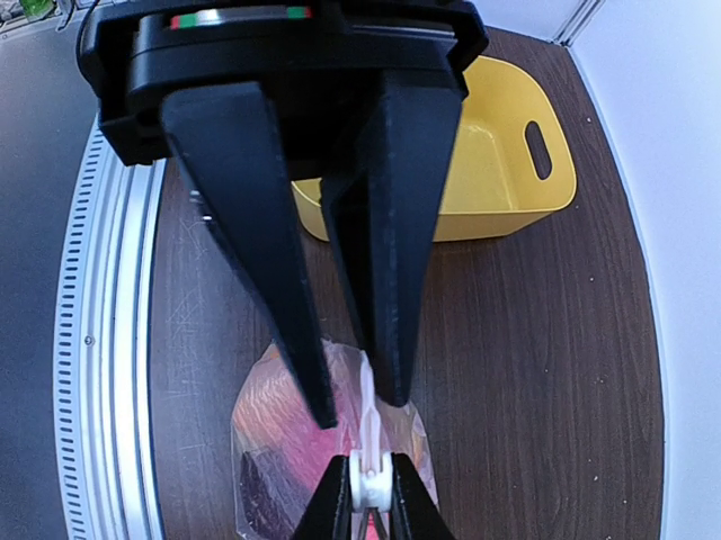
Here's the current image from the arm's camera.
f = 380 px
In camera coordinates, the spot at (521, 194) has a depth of 46.1 cm.
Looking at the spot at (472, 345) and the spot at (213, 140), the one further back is the spot at (472, 345).
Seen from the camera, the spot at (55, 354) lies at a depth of 33.0 cm.
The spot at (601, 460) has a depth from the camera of 40.7 cm.
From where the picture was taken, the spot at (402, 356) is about 9.1 cm away.
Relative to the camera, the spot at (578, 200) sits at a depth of 51.1 cm.
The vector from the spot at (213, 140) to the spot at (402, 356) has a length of 6.4 cm.
